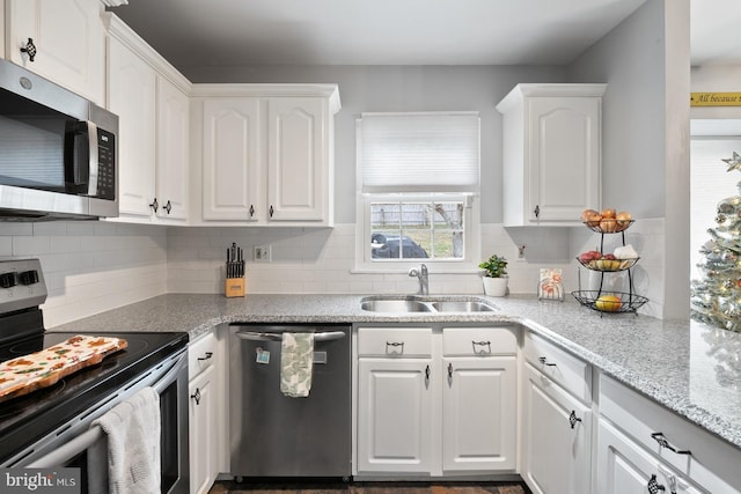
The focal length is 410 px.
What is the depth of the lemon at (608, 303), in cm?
207.8
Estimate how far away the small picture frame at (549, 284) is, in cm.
262.3
